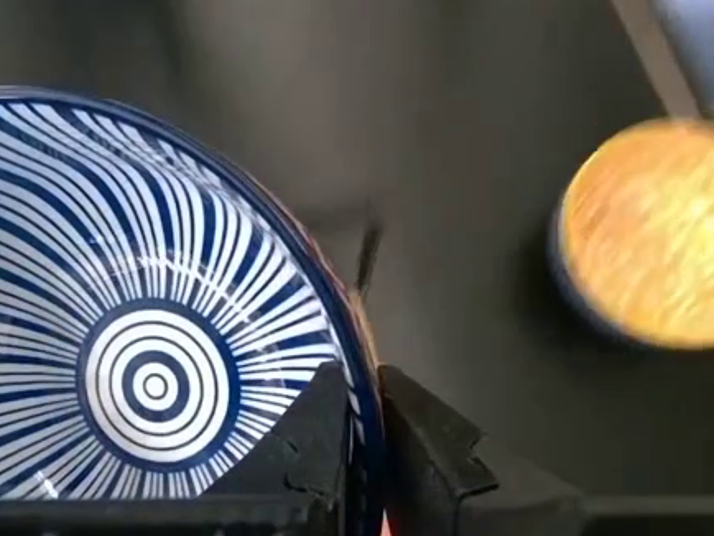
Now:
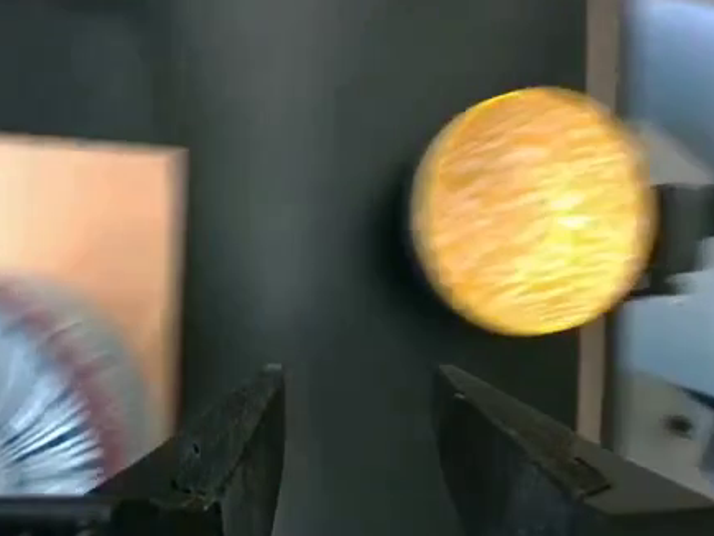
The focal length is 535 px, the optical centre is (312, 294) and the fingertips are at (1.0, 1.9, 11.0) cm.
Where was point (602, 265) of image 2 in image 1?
out of view
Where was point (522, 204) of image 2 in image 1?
[653, 227]
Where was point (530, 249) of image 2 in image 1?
[678, 264]
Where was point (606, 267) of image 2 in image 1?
out of view
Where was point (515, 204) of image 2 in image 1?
[647, 229]
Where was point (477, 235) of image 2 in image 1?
[625, 269]
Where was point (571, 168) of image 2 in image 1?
[687, 180]
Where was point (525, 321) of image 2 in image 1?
[713, 329]
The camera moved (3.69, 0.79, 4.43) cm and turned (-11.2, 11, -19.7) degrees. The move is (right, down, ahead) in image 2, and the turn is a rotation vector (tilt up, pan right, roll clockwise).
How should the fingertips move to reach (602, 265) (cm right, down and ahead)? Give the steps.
Same point in image 1: out of view, so can't triangulate
Depth by eye ≈ 28.0 cm
Right of the camera = (x - centre x) × depth / focal length = (602 - 312) × 28.0 / 535 = 15.2 cm
Down from the camera = (y - centre y) × depth / focal length = (265 - 294) × 28.0 / 535 = -1.5 cm
Offset = (right, down, depth) - fingertips = (15.2, -1.5, 28.0) - (1.0, 1.9, 11.0) = (14.2, -3.4, 17.0) cm
If I closed now, would that point be between the fingertips? no
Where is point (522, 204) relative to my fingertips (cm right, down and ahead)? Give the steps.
Same point in image 1: (653, 227)
Lens distortion: small, but the point shifts too little to triangulate reliably
Depth by eye ≈ 30.9 cm
Right of the camera = (x - centre x) × depth / focal length = (522 - 312) × 30.9 / 535 = 12.1 cm
Down from the camera = (y - centre y) × depth / focal length = (204 - 294) × 30.9 / 535 = -5.2 cm
Offset = (right, down, depth) - fingertips = (12.1, -5.2, 30.9) - (1.0, 1.9, 11.0) = (11.1, -7.1, 19.9) cm
If I closed now, would that point be between the fingertips? no
